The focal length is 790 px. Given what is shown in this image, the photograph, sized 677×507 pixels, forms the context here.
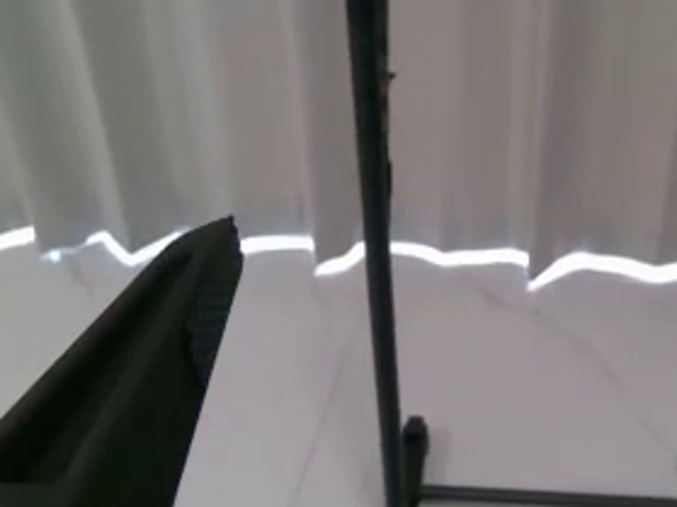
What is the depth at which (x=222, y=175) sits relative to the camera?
155.8 centimetres

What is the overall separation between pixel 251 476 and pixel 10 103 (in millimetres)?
824

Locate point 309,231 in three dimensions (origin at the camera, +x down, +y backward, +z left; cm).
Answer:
(-4.0, -153.2, 4.6)

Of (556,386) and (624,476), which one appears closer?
(624,476)

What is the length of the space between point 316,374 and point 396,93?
0.509 meters

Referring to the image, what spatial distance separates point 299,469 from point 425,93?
67.1 cm

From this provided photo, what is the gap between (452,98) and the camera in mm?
1378

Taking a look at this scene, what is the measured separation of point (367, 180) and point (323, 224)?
2.735 feet

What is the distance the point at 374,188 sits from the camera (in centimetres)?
68.0

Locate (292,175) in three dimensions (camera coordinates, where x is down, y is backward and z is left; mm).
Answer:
(-143, -1508, 76)

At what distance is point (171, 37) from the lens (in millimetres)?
1437

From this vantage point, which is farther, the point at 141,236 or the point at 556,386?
the point at 141,236

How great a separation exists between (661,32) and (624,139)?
0.199m

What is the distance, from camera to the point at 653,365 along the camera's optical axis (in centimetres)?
123.9

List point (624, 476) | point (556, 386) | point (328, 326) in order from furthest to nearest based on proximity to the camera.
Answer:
point (328, 326), point (556, 386), point (624, 476)

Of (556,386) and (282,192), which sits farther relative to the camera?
(282,192)

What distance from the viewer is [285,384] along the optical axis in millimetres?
1292

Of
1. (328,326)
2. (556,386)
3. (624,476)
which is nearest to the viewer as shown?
(624,476)

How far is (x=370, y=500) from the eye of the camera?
3.512ft

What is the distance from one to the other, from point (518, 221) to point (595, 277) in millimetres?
186

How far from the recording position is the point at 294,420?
4.005ft

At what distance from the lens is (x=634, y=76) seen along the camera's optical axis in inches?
50.72

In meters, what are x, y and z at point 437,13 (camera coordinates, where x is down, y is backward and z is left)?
(-0.399, -1.307, -0.170)
